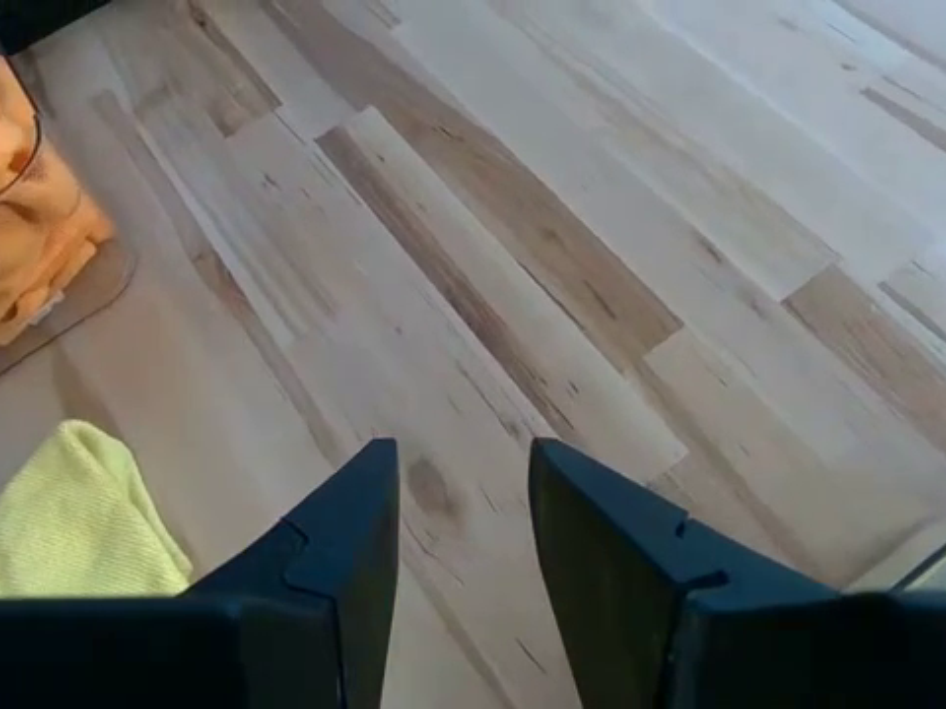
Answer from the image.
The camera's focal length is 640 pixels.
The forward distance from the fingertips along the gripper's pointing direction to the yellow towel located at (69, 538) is 14.5 cm.
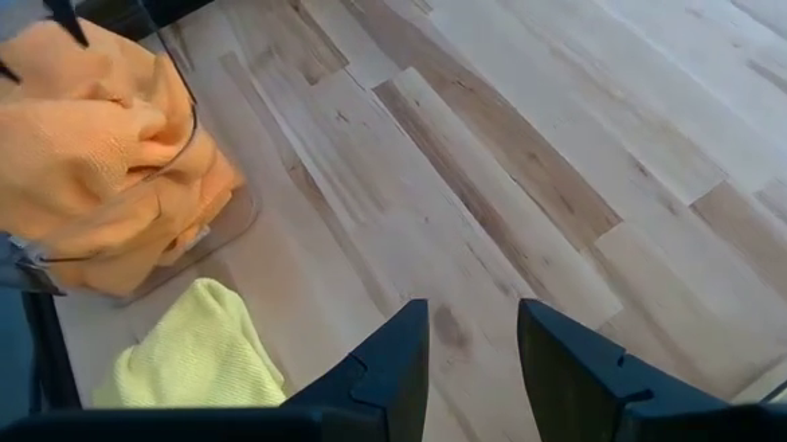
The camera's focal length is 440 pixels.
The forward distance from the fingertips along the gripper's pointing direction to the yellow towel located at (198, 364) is 14.4 cm.
